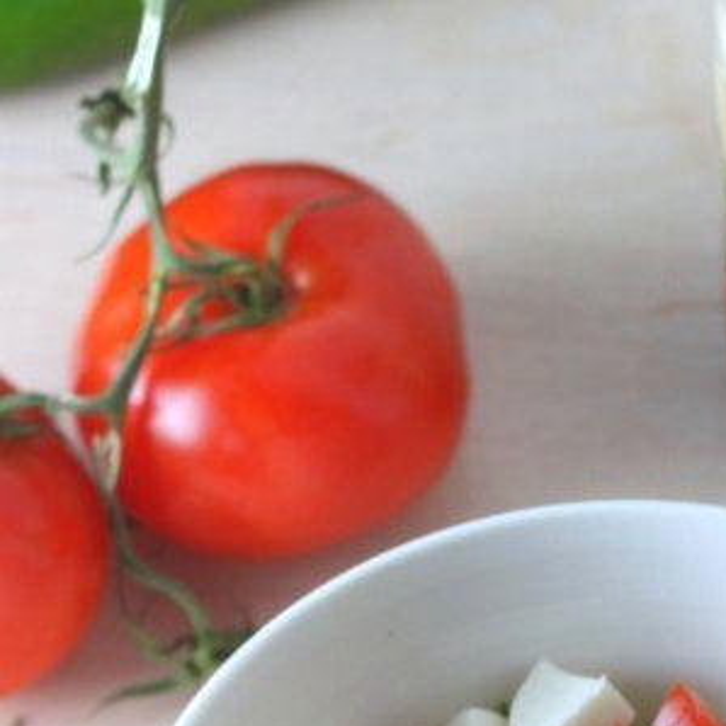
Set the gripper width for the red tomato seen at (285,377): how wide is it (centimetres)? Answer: About 6.5 centimeters.
